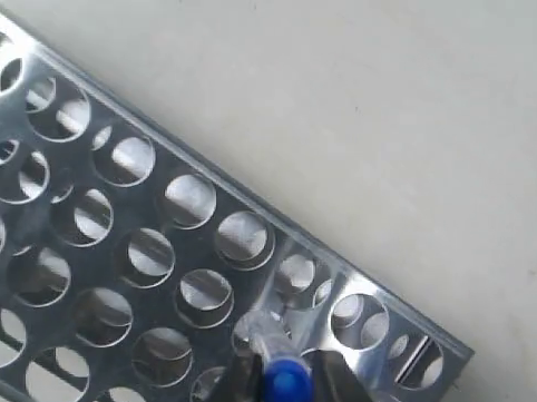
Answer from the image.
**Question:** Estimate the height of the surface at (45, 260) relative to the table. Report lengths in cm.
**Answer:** ~7.9 centimeters.

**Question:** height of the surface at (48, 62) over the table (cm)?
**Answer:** ~8.3 centimeters.

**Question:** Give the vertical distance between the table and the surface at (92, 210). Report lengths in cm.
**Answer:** ~7.9 centimeters.

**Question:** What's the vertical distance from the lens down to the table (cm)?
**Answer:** ~28.2 centimeters.

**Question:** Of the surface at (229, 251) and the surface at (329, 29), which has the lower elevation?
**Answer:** The surface at (329, 29).

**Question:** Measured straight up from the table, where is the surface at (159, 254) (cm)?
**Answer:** ~7.9 centimeters.

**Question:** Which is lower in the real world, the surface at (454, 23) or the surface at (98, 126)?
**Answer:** The surface at (454, 23).

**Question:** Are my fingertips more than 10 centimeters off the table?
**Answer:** Yes.

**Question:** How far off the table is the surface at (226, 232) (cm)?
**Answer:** ~7.9 centimeters.

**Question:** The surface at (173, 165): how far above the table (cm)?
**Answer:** ~8.3 centimeters.

